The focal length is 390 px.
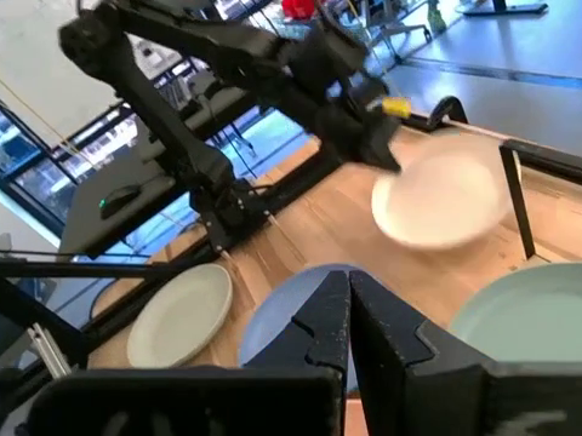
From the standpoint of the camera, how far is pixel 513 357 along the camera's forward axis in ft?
1.002

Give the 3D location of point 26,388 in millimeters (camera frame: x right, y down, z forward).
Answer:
(-477, 307, 728)

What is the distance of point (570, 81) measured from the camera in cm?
193.7

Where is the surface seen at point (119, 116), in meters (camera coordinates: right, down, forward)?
(-1.259, -0.746, 2.949)

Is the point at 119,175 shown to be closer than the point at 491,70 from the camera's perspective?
Yes

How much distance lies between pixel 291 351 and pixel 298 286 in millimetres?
473

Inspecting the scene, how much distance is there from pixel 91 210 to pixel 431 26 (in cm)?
329.4

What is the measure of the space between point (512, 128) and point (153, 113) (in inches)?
74.00

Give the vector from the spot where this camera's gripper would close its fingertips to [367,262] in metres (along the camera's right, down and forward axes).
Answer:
(0.090, 0.042, 0.426)

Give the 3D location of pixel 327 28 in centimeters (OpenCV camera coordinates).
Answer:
(4.0, -20.5, 42.1)

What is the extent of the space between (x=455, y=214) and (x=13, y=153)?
352.9cm

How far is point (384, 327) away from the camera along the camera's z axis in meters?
0.070

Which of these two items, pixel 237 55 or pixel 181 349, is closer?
pixel 237 55

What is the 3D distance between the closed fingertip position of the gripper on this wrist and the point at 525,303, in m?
0.303

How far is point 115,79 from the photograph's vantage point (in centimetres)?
56.4

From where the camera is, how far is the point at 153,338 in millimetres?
653

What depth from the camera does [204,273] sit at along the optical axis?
0.692m

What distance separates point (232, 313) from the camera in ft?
1.979

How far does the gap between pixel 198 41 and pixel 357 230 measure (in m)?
0.334

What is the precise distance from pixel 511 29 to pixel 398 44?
98.6cm

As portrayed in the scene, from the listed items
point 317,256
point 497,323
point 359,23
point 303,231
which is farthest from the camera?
point 359,23

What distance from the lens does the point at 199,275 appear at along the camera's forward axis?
69.6cm

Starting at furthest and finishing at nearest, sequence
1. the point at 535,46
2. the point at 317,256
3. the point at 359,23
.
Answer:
the point at 359,23 → the point at 535,46 → the point at 317,256

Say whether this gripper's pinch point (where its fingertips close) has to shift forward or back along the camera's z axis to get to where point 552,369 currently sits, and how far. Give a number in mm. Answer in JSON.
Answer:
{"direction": "back", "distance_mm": 75}

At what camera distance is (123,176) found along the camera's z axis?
3.944 ft

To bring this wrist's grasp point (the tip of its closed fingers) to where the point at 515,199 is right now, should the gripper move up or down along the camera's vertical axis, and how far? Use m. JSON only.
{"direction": "up", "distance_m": 0.035}

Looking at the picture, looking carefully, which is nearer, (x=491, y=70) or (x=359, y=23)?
(x=491, y=70)
